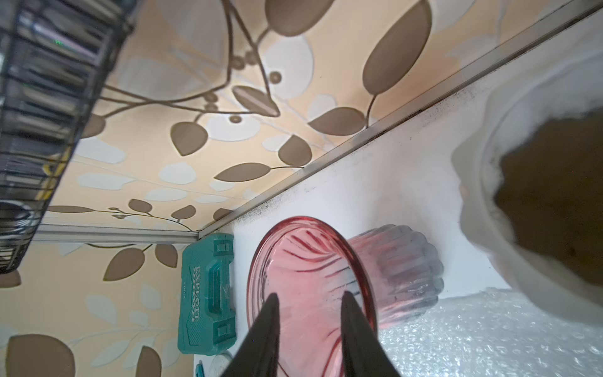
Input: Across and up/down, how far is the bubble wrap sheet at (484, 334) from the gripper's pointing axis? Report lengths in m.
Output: Right: 0.191 metres and down: 0.146 metres.
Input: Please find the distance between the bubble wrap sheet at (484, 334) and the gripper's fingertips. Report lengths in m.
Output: Roughly 0.252 metres.
